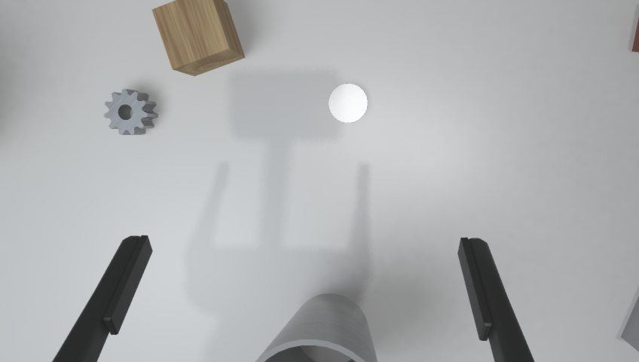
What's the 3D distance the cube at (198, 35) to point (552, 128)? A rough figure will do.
roughly 23 cm
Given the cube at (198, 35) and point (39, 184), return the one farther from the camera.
Probably point (39, 184).
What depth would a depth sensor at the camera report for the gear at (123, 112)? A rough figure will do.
It's about 33 cm away.
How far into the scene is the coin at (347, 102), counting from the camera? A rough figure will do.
I'd estimate 32 cm.
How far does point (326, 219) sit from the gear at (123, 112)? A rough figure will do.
My estimate is 15 cm.
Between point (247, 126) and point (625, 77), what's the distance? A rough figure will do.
Estimated: 24 cm.
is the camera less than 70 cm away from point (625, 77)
Yes.
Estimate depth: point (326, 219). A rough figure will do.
34 cm, roughly.
